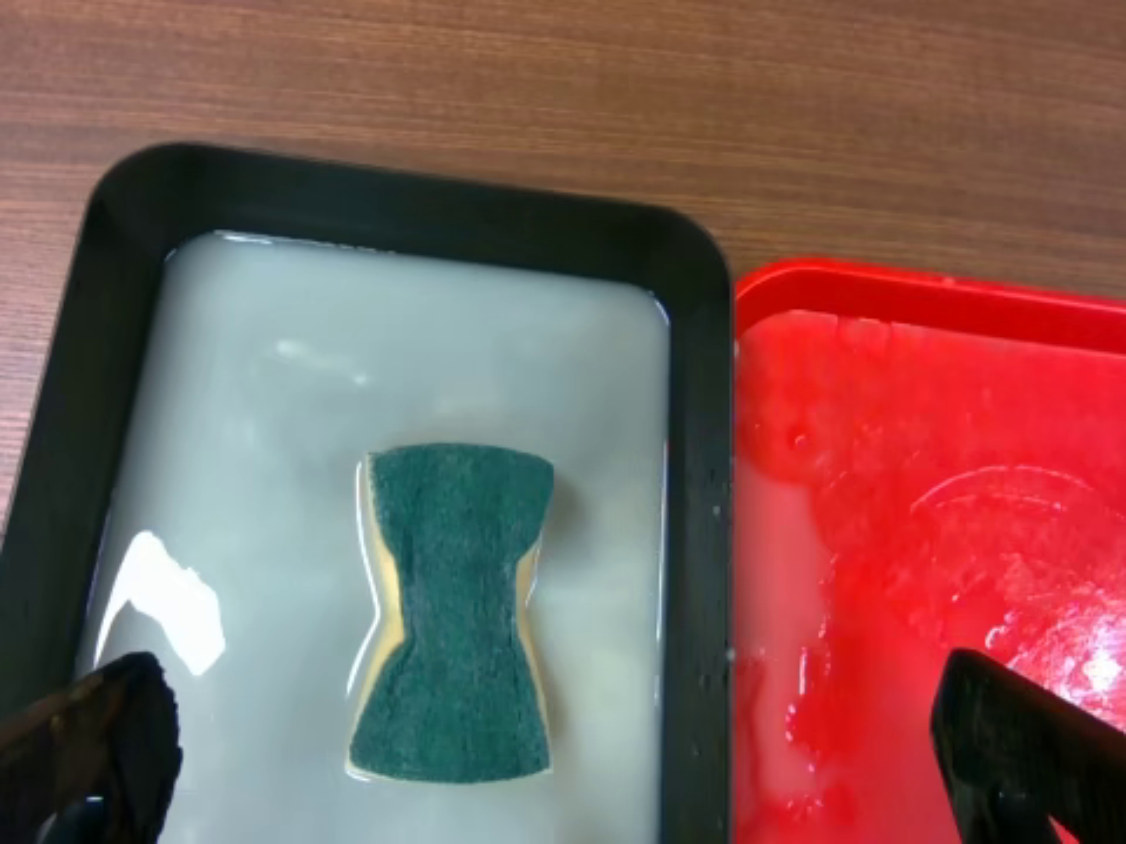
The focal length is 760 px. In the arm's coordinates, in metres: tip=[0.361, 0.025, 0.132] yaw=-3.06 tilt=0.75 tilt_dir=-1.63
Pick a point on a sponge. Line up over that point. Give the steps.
Sponge: pixel (451, 723)
Where the gripper would land: (495, 669)
Error right in the image: about -0.011 m
Error up in the image: about -0.013 m
Image right, in the arm's axes = (cos(yaw), sin(yaw)) = (cos(-3.06), sin(-3.06)) = (-0.997, -0.082)
Image up, in the arm's axes = (-sin(yaw), cos(yaw)) = (0.082, -0.997)
Move = error right * image right + error up * image up = -0.011 * (-0.997, -0.082) + (-0.013) * (0.082, -0.997) = (0.010, 0.014) m
New position = tip + move = (0.361, 0.025) + (0.010, 0.014) = (0.371, 0.039) m
Distance to move = sqrt(0.010^2 + 0.014^2) = 0.017 m
Lined up already (within 0.02 m)? 0.017 < 0.02, so yes
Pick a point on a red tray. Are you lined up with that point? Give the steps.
Red tray: pixel (1019, 455)
Where the gripper would land: (495, 669)
Error right in the image: about 0.190 m
Error up in the image: about 0.074 m
Image right, in the arm's axes = (cos(yaw), sin(yaw)) = (cos(-3.06), sin(-3.06)) = (-0.997, -0.082)
Image up, in the arm's axes = (-sin(yaw), cos(yaw)) = (0.082, -0.997)
Move = error right * image right + error up * image up = 0.190 * (-0.997, -0.082) + 0.074 * (0.082, -0.997) = (-0.183, -0.089) m
New position = tip + move = (0.361, 0.025) + (-0.183, -0.089) = (0.178, -0.064) m
Distance to move = sqrt((-0.183)^2 + (-0.089)^2) = 0.203 m
Lined up (within 0.02 m)? 0.203 >= 0.02, so no
